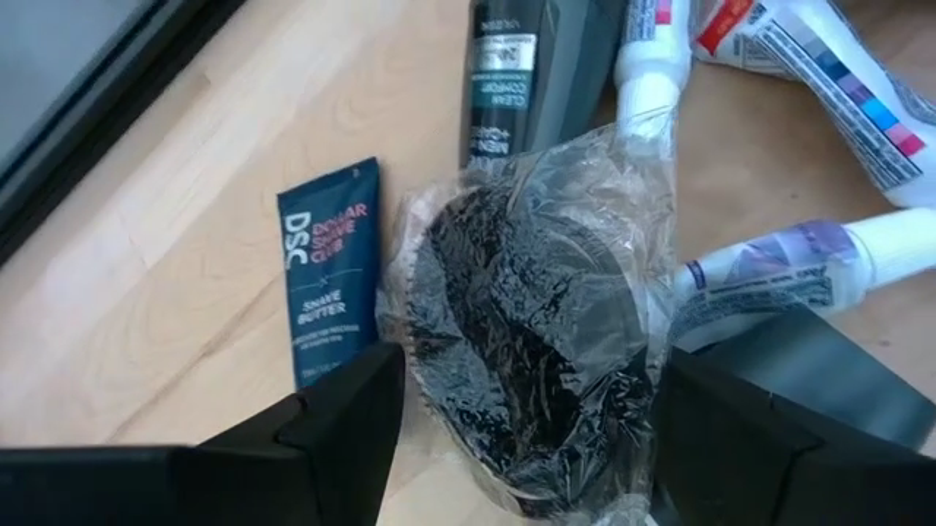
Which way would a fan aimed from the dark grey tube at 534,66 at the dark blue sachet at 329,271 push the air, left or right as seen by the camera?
Left
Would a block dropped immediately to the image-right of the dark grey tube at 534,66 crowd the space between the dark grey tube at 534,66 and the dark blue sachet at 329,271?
No
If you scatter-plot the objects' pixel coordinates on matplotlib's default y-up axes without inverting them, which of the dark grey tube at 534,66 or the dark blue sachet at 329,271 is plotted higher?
The dark blue sachet
